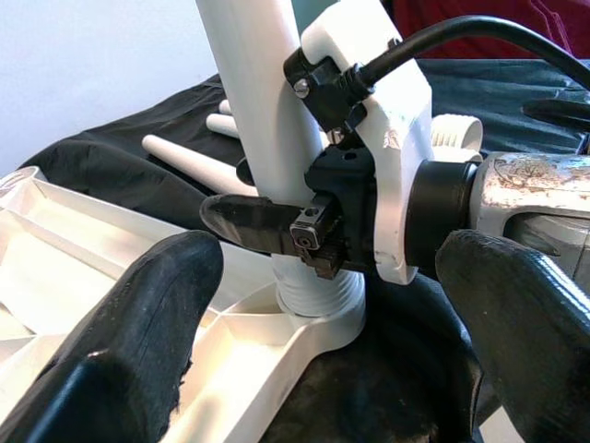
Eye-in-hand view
> Could you estimate how far the surface at (277,372) is from the camera?
Close to 189 mm.
> The surface at (160,152): more than 200 mm from the lens or not?
yep
> What's the distance to the surface at (368,264) from the camera position?
Close to 160 mm.
> Is it the surface at (324,349) or the surface at (459,240) that's closer to the camera?
It looks like the surface at (459,240) is nearer.
> Along the viewing direction, how far away is the surface at (91,209)?
344 mm, roughly.
